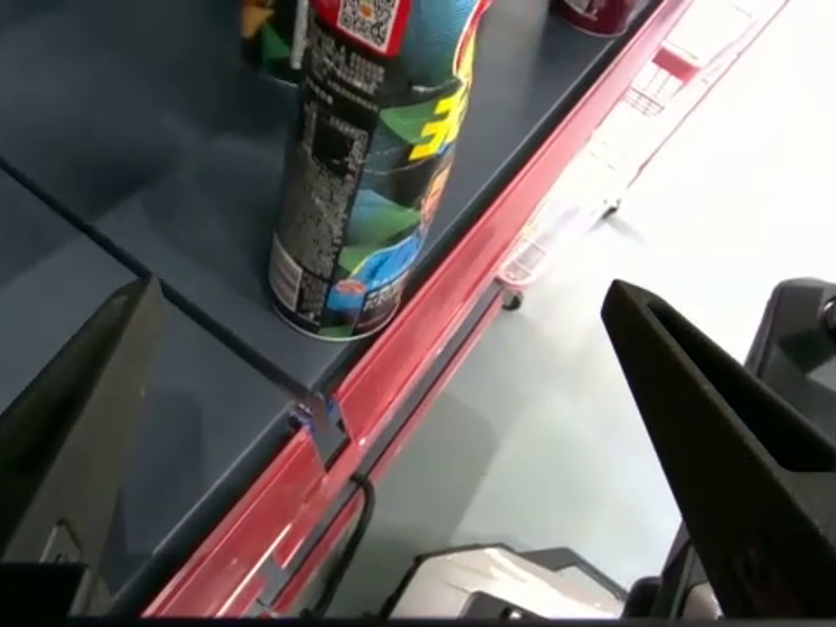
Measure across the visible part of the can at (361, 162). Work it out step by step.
True size ≈ 5.5 cm
Opposite edges: (289, 151), (447, 177)
Size in the image = sqrt((447 - 289)^2 + (177 - 151)^2) = 160 px
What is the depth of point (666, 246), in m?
1.721
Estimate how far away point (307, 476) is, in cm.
25.9
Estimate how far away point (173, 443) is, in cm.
23.3
